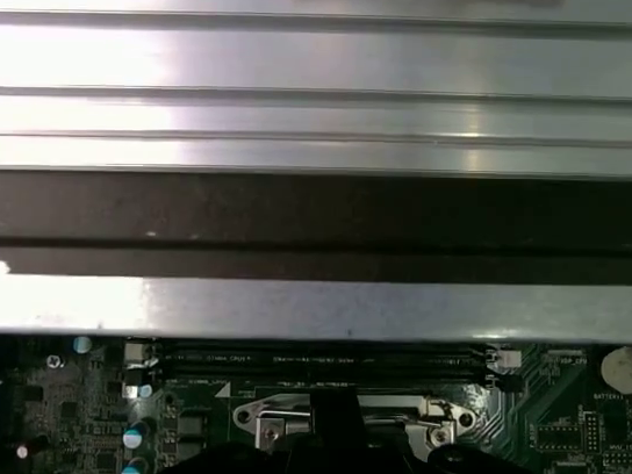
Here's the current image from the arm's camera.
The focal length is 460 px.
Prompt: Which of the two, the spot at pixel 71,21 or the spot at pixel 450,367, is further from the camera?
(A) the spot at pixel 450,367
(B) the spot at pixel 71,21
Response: (B)

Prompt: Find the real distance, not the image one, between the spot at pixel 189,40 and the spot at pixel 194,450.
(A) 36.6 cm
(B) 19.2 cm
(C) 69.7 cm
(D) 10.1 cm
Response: (B)

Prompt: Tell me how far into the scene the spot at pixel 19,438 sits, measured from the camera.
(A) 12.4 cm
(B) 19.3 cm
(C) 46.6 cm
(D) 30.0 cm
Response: (B)

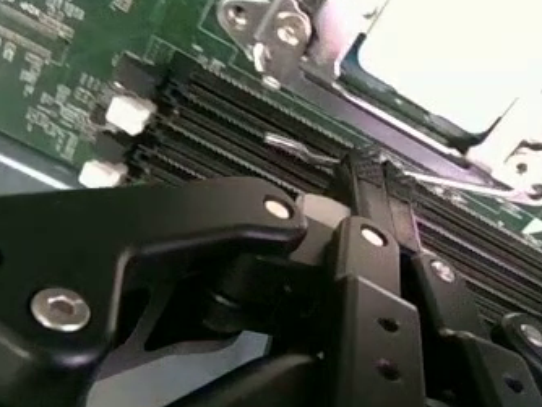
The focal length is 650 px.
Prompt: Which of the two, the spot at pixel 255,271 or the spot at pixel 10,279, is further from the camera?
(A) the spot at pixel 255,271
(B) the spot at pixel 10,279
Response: (A)

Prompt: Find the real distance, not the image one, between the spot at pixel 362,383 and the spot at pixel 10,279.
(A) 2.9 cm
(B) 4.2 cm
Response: (B)

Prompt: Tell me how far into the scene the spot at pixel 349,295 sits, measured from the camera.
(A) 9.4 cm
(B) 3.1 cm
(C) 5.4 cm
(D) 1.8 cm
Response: (A)

